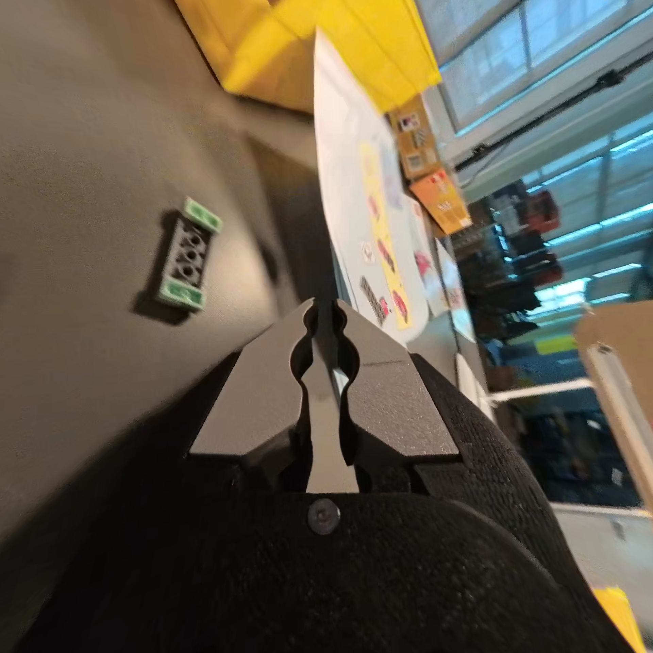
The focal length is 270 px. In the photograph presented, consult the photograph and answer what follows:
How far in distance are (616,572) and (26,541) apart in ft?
14.233

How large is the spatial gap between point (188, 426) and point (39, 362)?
0.047 m

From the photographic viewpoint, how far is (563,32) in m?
2.340

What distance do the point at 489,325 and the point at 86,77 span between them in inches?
190.26

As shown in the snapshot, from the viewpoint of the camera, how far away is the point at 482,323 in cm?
408.8

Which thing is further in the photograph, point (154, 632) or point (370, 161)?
point (370, 161)

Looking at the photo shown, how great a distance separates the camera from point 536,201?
3.425 m

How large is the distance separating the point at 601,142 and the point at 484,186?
4.773 ft

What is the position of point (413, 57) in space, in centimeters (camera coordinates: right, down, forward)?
(7.4, -22.8, 23.2)

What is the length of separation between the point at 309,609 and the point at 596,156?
5142mm

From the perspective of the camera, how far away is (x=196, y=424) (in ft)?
0.236

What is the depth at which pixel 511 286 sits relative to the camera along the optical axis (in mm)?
3420

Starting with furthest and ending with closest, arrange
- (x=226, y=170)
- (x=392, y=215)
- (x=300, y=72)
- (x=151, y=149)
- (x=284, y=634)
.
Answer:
(x=392, y=215) > (x=300, y=72) > (x=226, y=170) > (x=151, y=149) > (x=284, y=634)

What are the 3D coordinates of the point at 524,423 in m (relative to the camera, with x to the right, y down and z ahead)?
(2.971, 1.454, 4.101)

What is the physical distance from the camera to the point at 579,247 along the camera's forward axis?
4.764 m

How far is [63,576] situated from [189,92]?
0.202 meters

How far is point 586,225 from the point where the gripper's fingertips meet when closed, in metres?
6.165

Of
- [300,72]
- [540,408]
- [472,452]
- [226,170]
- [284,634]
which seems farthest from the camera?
[540,408]

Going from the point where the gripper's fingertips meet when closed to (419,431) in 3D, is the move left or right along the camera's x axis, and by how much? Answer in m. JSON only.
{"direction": "right", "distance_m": 0.024}

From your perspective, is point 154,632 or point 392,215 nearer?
point 154,632

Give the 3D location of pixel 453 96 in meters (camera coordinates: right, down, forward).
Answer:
(1.274, -2.302, 2.741)

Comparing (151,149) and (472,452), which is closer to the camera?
(472,452)

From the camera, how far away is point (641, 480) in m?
0.279

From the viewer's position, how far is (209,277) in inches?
4.91

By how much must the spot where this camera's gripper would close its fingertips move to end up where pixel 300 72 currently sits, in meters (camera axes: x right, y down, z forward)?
(-0.017, -0.155, 0.029)

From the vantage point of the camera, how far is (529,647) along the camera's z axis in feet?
0.121

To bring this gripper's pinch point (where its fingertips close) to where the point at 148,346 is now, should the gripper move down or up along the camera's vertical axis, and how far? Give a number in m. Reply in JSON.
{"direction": "down", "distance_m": 0.021}
